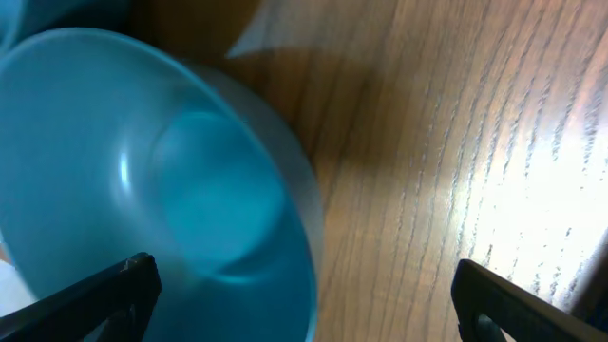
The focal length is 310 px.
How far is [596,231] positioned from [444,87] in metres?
0.083

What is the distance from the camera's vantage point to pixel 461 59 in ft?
0.388

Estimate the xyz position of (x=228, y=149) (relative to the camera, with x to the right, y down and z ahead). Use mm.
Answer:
(-39, -11, 165)

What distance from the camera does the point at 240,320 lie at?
172 millimetres

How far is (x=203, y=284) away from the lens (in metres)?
0.194

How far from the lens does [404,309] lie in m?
0.161

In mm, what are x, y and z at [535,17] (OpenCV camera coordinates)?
(82, -54, 107)

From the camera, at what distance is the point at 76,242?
6.92 inches

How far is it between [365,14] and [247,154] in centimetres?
8.6

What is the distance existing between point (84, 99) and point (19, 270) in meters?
0.094

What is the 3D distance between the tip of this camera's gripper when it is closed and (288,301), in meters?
0.071

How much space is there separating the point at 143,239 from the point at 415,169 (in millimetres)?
170

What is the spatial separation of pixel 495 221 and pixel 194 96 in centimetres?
15.3

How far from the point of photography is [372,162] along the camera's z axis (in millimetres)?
142

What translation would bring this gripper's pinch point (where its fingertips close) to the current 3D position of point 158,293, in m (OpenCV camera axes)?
(-0.046, 0.005, 0.003)

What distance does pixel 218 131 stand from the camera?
0.164 meters

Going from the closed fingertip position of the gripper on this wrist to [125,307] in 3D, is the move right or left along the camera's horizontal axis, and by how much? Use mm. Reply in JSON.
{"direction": "left", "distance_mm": 46}

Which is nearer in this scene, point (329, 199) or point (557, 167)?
point (557, 167)

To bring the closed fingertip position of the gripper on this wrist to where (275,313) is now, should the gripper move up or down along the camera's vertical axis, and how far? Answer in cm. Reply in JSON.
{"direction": "down", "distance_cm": 4.0}

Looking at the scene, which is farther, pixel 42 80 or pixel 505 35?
pixel 42 80

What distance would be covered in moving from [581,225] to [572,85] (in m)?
0.056

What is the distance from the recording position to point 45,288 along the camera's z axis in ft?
0.533

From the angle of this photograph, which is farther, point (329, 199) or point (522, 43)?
point (329, 199)

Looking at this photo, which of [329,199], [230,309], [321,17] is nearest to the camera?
[321,17]

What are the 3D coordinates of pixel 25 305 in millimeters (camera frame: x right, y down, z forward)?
(-267, 131, 296)

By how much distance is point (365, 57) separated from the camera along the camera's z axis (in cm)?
12.9

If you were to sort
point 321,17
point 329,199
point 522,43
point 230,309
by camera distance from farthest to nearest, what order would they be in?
point 230,309 > point 329,199 > point 321,17 > point 522,43
